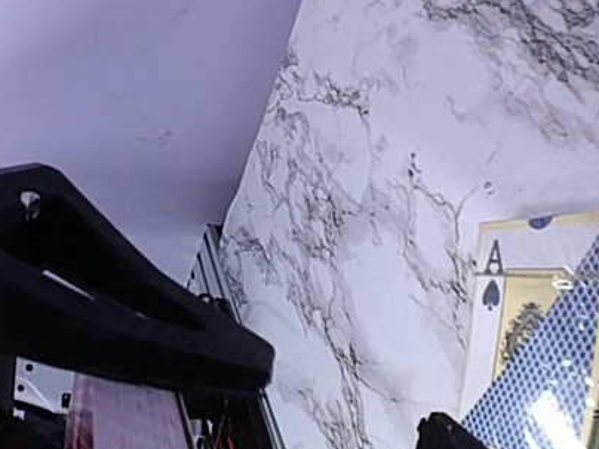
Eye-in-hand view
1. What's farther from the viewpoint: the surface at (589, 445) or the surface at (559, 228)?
the surface at (559, 228)
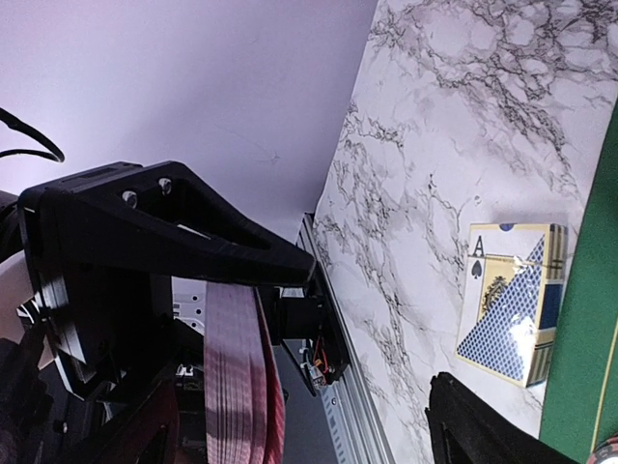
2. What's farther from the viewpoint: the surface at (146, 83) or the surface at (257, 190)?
the surface at (257, 190)
